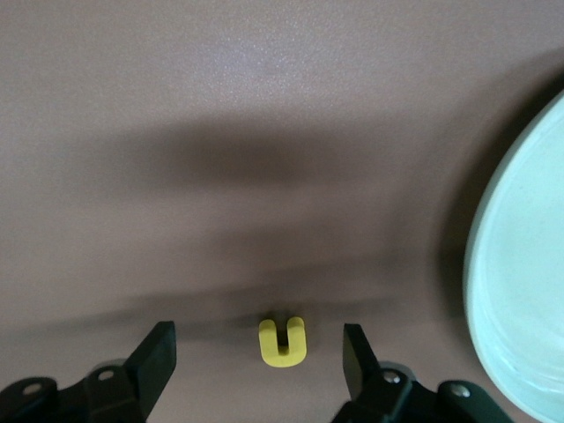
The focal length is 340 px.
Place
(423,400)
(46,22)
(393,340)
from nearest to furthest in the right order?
(423,400)
(46,22)
(393,340)

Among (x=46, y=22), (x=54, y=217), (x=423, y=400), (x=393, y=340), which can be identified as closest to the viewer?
(x=423, y=400)

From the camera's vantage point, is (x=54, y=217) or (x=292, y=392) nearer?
(x=54, y=217)

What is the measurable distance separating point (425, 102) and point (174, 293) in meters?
0.147

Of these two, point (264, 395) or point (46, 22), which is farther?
point (264, 395)

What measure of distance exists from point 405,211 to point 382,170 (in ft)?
0.076

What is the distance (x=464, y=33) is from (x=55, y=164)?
0.185m

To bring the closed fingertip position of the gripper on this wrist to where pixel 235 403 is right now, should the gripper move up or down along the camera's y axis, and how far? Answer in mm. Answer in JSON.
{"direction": "down", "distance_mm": 46}

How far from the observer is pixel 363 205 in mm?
160

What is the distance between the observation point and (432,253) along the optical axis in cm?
16.7

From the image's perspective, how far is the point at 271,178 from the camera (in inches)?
6.11

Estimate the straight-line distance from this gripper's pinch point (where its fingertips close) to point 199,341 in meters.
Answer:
0.036

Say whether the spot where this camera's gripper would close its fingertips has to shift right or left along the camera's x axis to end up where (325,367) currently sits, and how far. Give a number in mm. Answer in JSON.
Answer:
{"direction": "right", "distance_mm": 33}

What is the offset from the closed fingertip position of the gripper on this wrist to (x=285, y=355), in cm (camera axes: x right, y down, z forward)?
(1.1, 1.3, 0.9)

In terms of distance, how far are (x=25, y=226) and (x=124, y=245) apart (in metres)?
0.046

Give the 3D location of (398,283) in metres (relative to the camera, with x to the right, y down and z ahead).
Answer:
(0.058, 0.035, 0.171)

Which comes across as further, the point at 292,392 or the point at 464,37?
the point at 292,392

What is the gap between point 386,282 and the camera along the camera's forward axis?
6.72 inches

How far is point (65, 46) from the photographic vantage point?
13.8cm

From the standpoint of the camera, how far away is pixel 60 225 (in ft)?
0.518

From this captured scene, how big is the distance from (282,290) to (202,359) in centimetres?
5.8

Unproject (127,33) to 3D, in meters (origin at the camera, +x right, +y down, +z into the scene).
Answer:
(-0.064, -0.073, 0.137)

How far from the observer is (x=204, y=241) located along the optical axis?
16.2cm

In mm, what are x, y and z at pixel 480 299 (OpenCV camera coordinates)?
(92, 41, 159)

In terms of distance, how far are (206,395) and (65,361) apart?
0.076 metres

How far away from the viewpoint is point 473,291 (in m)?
0.145

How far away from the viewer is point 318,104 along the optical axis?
5.80 inches
